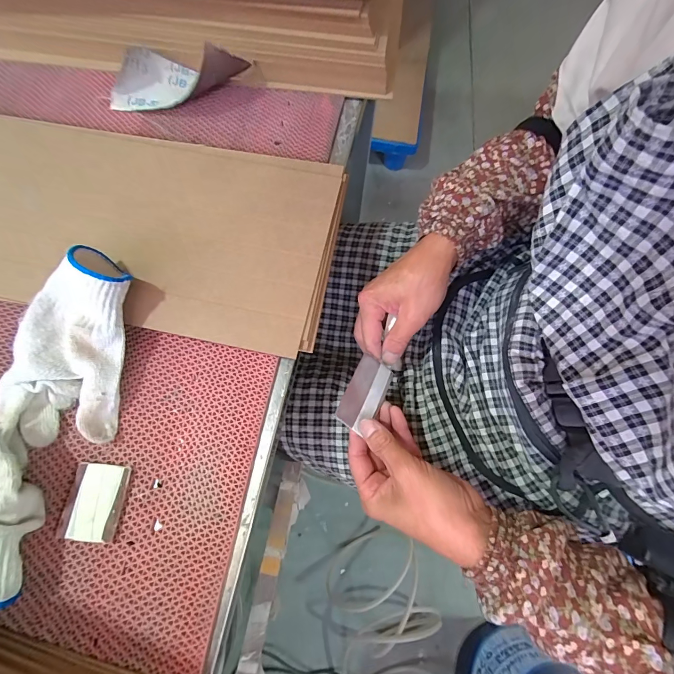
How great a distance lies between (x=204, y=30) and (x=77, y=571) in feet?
1.780

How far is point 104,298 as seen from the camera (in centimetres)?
28.0

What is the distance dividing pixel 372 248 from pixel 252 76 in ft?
0.809

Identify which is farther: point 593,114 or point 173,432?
point 173,432

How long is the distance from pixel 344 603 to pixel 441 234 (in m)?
0.936

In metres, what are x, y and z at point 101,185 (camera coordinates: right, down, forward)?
(-0.245, -0.158, 0.356)

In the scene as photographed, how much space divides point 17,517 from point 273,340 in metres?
0.226

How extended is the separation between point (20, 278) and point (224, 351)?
20.3 cm

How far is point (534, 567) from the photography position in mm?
233

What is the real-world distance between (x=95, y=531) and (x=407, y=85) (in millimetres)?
1458

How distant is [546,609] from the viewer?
22.7 cm

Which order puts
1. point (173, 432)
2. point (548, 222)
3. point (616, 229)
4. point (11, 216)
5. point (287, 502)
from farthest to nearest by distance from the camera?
point (287, 502)
point (11, 216)
point (173, 432)
point (548, 222)
point (616, 229)

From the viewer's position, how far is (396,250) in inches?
17.74

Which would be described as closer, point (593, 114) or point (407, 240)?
point (593, 114)

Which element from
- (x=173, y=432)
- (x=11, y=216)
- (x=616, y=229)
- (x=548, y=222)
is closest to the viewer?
(x=616, y=229)

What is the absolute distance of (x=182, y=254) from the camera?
33.5 cm

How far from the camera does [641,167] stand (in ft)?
0.615

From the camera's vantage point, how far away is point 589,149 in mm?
232

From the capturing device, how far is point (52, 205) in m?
0.343

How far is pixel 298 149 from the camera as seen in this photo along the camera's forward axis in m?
0.396

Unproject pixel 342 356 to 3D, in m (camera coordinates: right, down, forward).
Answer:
(0.008, 0.027, 0.463)

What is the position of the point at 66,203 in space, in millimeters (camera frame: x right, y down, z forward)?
(-273, -135, 344)

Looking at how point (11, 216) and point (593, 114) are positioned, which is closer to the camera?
point (593, 114)
